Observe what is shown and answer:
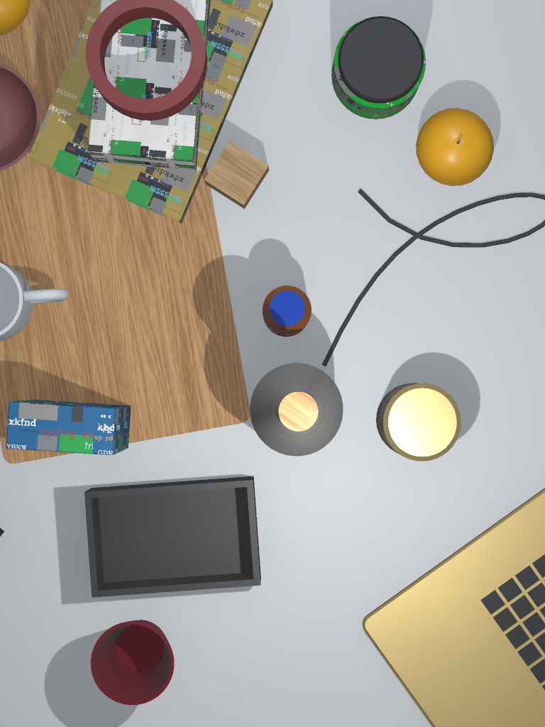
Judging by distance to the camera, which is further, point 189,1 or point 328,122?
point 328,122

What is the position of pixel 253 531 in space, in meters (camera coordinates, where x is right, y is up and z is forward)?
(-0.016, -0.146, 1.724)

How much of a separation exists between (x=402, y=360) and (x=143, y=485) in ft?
0.853

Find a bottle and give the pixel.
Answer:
(287, 311)

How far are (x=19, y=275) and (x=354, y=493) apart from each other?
1.177 feet

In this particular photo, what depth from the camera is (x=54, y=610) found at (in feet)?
5.882

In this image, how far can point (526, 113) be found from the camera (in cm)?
179.7

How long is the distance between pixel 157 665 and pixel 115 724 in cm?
6.6

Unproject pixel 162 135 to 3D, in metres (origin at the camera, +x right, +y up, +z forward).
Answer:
(-0.094, 0.194, 1.682)

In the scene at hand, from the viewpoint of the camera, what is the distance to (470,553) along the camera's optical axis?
1.781 meters

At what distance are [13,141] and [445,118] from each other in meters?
0.390

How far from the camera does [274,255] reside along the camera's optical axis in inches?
70.70

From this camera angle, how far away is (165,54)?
1.683 metres

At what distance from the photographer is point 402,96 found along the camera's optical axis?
5.593 feet

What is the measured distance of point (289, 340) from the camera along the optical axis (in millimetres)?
1795

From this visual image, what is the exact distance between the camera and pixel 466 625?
1.781m

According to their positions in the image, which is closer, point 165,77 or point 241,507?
point 165,77
